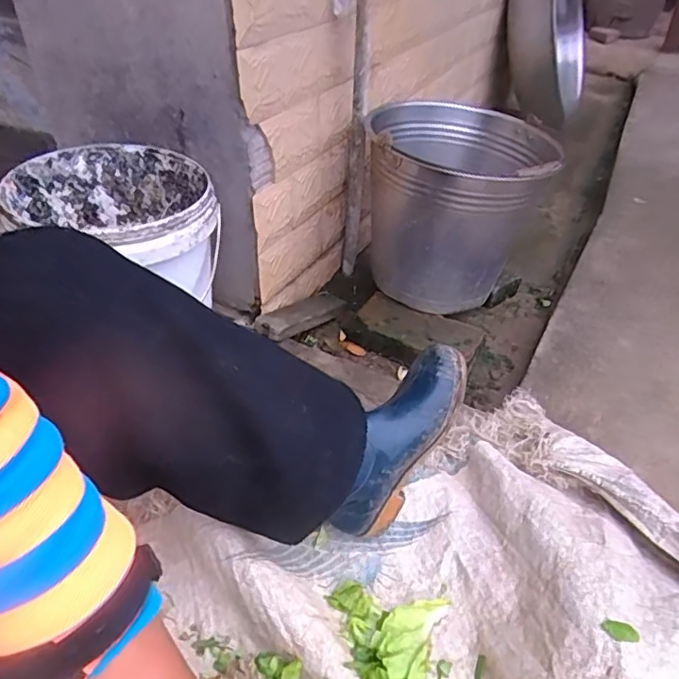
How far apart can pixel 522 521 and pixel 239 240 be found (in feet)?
1.774

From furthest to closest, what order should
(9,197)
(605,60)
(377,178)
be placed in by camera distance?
(605,60), (377,178), (9,197)

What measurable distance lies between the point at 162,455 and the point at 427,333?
22.37 inches

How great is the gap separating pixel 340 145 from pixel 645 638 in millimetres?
783

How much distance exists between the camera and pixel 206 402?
44.1 cm

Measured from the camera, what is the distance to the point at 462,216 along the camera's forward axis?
32.35 inches

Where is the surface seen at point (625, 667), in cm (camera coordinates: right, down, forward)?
(23.8, 27.2, 47.0)

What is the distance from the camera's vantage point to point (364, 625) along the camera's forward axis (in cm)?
57.0

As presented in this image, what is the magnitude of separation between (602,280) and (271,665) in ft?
2.790

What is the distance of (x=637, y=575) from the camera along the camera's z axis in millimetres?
568

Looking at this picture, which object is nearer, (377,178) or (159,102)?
(159,102)

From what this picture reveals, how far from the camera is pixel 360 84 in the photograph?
86.1cm

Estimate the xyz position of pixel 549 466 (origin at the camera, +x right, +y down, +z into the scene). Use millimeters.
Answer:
(259, 157, 696)

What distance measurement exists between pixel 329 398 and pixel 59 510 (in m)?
0.299

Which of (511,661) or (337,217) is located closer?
(511,661)

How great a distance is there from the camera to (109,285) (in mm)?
388

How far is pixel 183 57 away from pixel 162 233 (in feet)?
0.752

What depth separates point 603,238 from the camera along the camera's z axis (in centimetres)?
114.1

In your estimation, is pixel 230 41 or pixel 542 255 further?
pixel 542 255

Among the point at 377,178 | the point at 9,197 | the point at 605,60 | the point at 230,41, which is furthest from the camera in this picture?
the point at 605,60

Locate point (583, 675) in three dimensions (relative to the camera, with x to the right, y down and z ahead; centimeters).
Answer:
(20.4, 28.2, 47.5)

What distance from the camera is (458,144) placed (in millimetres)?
993

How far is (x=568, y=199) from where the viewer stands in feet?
4.518
